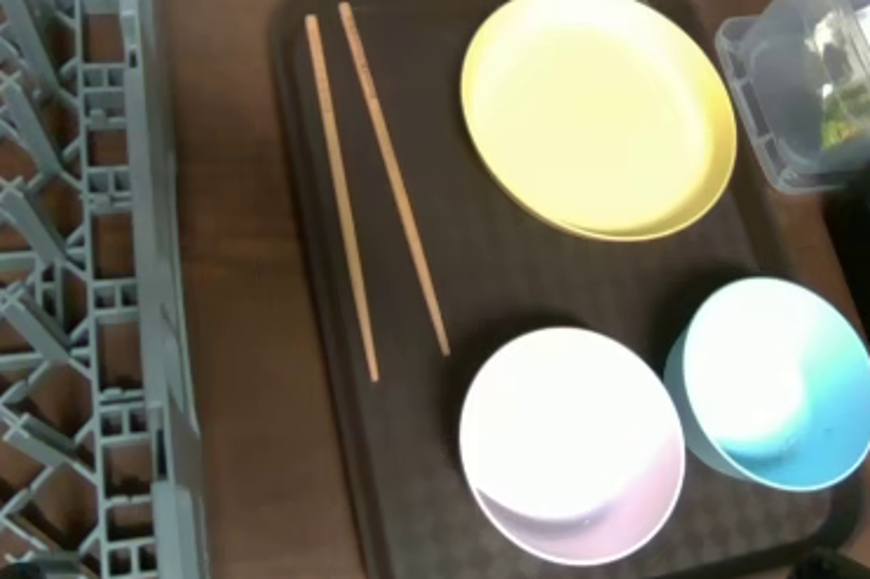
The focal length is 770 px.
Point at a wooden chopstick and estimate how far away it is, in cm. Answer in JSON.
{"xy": [348, 19], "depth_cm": 48.5}
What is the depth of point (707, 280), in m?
0.481
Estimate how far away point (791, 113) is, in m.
0.508
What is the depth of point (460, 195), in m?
0.464
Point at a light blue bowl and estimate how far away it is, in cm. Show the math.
Location: (770, 378)
Edges: (749, 478), (803, 289)
Size in pixels = sqrt((803 - 749)^2 + (478 - 289)^2) = 197 px
Real size ≈ 11.4 cm
Distance from the camera = focal length * real size / size in pixels = 770 * 11.4 / 197 = 44.6 cm
